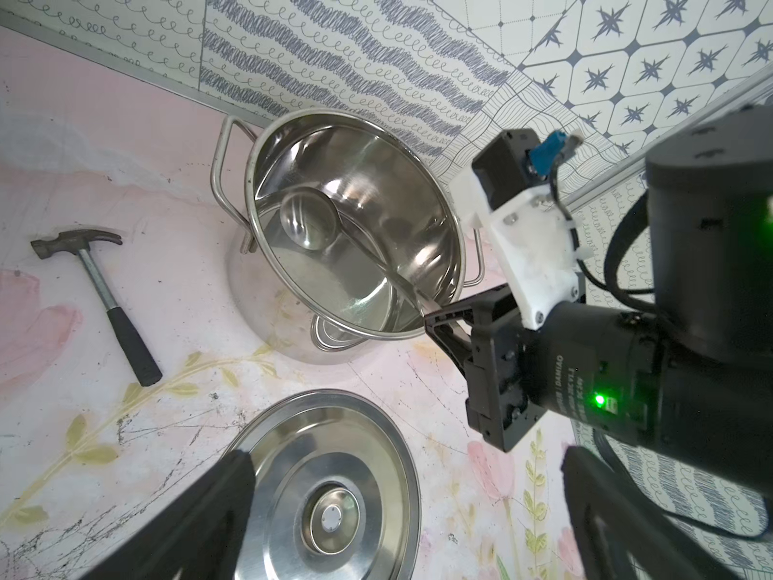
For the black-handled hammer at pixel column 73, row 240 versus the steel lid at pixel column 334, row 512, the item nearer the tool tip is the steel lid.
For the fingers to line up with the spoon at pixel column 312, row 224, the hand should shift 4 inches to the left.
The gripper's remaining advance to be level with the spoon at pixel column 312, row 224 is 12 inches.
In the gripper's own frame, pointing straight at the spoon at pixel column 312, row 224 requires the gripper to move down.
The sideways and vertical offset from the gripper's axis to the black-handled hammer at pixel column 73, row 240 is 13 inches to the left and 1 inch down.
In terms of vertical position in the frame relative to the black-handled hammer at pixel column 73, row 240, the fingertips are further down.
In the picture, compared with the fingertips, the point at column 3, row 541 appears lower.
